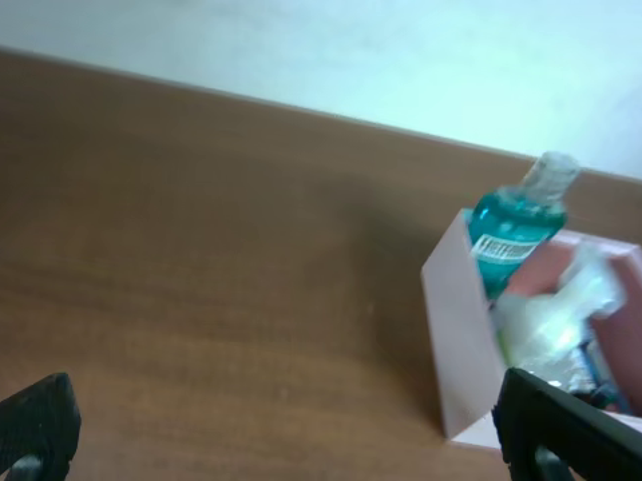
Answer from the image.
How far away does the container seen at (451, 334) sit from the point where this was shot? Reply in plain English. Answer: About 0.397 m.
camera to the spot at (209, 372) distance pls
Reply in plain English. Answer: That's 0.348 m.
What depth does the camera see the spot at (534, 35) at? Reply in plain English. Answer: 0.606 m.
in the picture how much farther away the spot at (182, 309) is than the spot at (171, 444)
Reply in plain English. Answer: Around 0.078 m, I think.
Report the depth value at the spot at (137, 307). Reply in plain English. Answer: 0.371 m or so.
